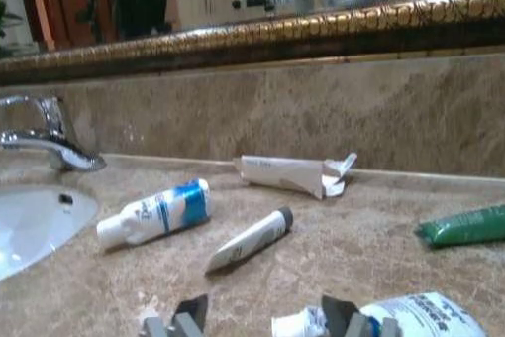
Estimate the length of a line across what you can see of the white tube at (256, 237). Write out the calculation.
Physical size ≈ 11.7 cm
Edge pixels: (206, 269), (292, 215)
Size in the image = √((292 - 206)² + (269 - 215)²) = 102 px
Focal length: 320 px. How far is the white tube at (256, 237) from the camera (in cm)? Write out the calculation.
Distance from the camera = focal length × physical size / size in the image = 320 × 11.7 / 102 = 36.7 cm
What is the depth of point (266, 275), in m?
0.327
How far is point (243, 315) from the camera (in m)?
0.286
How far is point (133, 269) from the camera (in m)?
0.360
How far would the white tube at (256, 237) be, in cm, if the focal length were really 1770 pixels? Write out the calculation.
Distance from the camera = focal length × physical size / size in the image = 1770 × 11.7 / 102 = 203.0 cm
